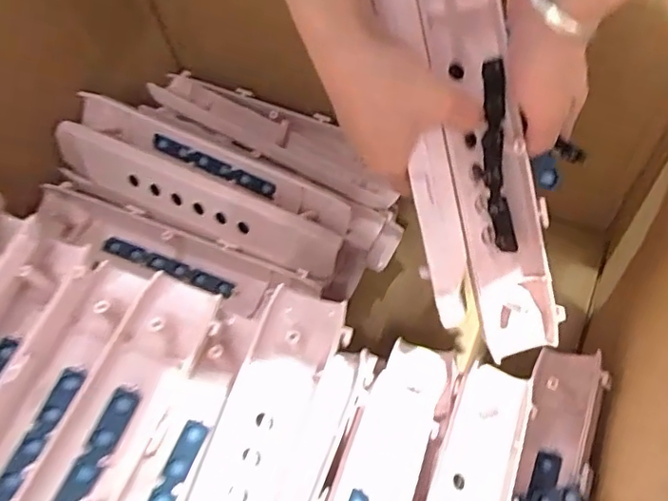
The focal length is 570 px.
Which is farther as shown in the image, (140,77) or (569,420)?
(140,77)

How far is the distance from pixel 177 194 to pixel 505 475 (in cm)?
34.8

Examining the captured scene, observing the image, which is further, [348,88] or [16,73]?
[16,73]

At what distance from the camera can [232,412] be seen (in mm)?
357

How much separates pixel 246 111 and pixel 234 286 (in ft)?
0.713

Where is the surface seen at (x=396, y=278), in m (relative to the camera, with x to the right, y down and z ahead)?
(0.066, 0.029, 0.583)

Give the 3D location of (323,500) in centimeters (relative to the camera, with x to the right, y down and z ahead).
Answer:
(-0.6, 15.8, 35.9)

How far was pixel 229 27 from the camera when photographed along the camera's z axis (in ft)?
2.224

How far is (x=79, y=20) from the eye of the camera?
54.1cm

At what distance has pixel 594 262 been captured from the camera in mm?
563

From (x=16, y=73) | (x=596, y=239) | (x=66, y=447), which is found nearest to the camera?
(x=66, y=447)

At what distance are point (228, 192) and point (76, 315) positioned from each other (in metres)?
0.152

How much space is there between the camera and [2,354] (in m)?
0.404

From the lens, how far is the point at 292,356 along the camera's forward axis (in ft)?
1.225

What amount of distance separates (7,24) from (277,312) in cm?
32.5

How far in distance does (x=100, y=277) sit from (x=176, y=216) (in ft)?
0.351

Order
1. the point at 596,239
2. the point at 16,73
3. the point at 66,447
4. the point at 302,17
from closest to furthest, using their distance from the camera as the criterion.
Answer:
the point at 302,17, the point at 66,447, the point at 16,73, the point at 596,239

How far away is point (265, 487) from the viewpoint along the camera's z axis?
1.160ft

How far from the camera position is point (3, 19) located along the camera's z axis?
47.6 cm

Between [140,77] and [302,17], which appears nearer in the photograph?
[302,17]

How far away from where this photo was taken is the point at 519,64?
31.5 centimetres

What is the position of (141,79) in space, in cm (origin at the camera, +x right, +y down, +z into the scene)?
(-19.6, -17.6, 61.6)

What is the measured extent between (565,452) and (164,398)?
0.900ft
